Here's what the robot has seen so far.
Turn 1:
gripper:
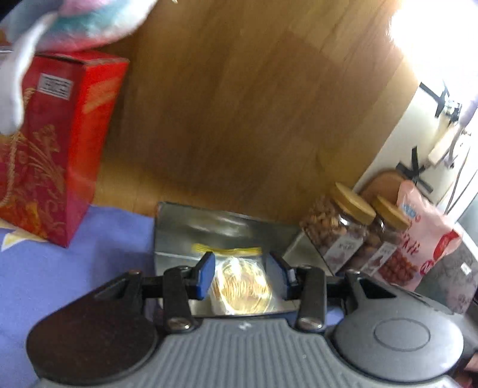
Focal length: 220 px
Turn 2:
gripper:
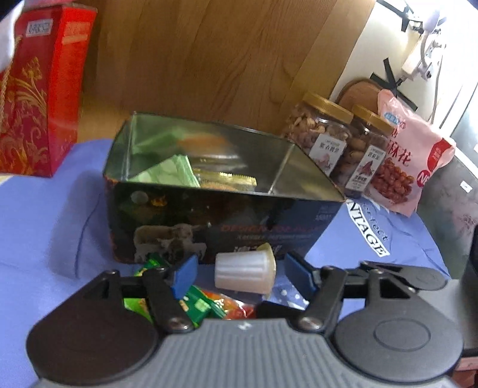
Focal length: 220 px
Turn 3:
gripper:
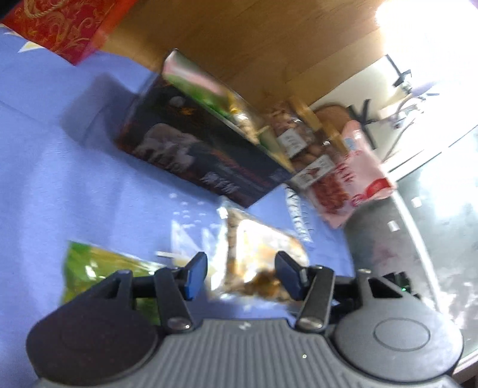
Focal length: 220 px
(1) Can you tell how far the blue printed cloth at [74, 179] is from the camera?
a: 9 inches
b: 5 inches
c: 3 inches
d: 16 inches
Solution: b
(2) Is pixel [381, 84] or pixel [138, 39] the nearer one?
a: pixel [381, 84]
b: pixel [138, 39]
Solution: b
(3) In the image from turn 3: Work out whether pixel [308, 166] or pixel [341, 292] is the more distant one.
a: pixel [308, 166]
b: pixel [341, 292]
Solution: a
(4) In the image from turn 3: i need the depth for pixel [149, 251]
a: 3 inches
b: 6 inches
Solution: b
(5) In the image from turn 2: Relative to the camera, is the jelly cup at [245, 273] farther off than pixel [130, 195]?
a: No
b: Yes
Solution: b
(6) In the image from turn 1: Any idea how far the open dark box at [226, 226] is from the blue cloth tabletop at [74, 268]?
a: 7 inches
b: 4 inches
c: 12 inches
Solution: a
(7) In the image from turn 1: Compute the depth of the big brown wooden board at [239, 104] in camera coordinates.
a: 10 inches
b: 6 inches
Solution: a
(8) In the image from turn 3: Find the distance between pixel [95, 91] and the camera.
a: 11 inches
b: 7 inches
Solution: b
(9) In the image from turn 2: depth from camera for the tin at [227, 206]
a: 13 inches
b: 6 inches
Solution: b
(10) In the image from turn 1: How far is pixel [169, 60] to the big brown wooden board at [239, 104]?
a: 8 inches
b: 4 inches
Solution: b
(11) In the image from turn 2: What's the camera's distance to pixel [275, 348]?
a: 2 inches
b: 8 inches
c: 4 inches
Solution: a
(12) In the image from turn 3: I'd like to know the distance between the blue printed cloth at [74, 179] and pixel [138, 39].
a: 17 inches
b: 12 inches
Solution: b
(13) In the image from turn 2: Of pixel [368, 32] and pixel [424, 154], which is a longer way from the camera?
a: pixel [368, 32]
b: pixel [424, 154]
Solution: b
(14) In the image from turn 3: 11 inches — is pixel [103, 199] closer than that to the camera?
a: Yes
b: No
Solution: a
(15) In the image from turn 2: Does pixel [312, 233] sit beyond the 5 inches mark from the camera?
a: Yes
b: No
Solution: a
